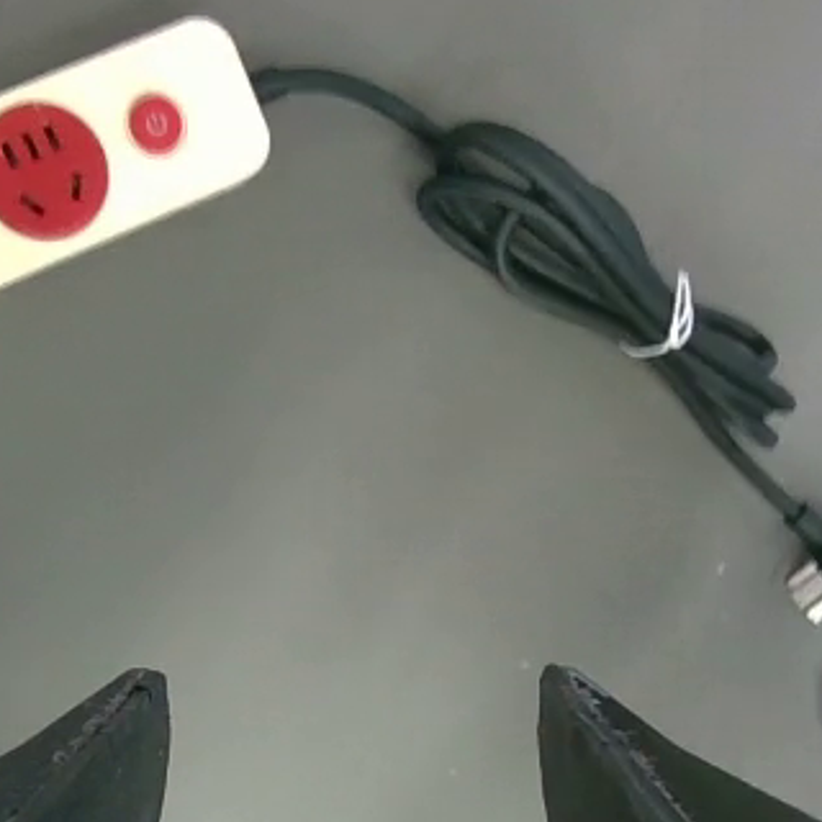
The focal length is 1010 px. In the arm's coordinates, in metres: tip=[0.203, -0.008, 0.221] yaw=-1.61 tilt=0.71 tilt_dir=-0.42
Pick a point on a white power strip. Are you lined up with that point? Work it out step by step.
White power strip: pixel (191, 65)
Where the gripper would land if lowered vertically: (170, 487)
Offset right in the picture ≈ 0.008 m
Offset up in the picture ≈ 0.128 m
Picture right, in the arm's axes = (cos(yaw), sin(yaw)) = (cos(-1.61), sin(-1.61)) = (-0.039, -0.999)
Picture up, in the arm's axes = (-sin(yaw), cos(yaw)) = (0.999, -0.039)
Move = offset right · picture right + offset up · picture up = 0.008 · (-0.039, -0.999) + 0.128 · (0.999, -0.039) = (0.128, -0.013) m
New position = tip + move = (0.203, -0.008) + (0.128, -0.013) = (0.331, -0.021) m
Distance to move = √(0.128² + (-0.013)²) = 0.129 m
Lined up (within 0.02 m)? 0.129 ≥ 0.02, so no
